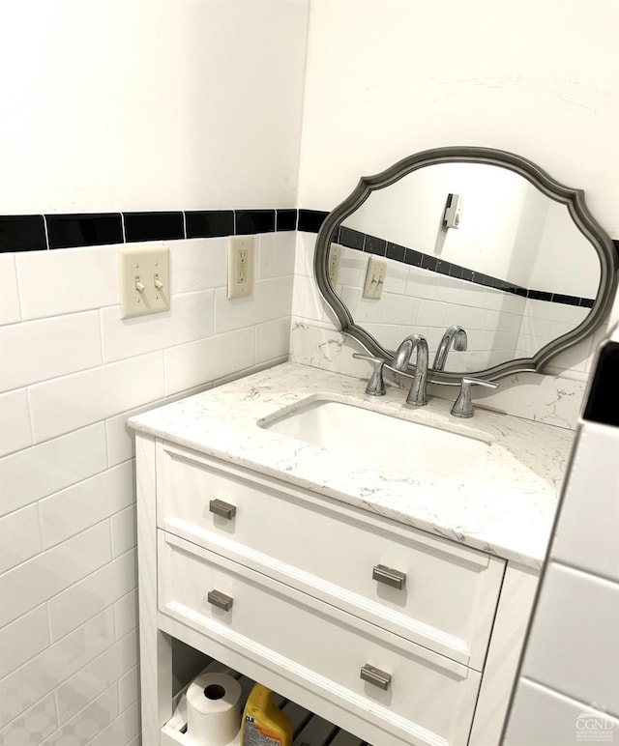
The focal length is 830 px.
Is the oval mirror at <465, 264> small enough across to fit a 40 centimeters opening? Answer yes or no.
No
What is the real-world size of the vanity drawer at <335, 553> at its longest?
Roughly 63 centimeters
gripper aperture needed for the yellow cleaning spray bottle at <264, 721>?
Roughly 9 centimeters
real length of the marble countertop at <392, 494>?
Roughly 78 centimeters
The vanity drawer at <335, 553> and the marble countertop at <392, 494>: distance?
Roughly 16 centimeters
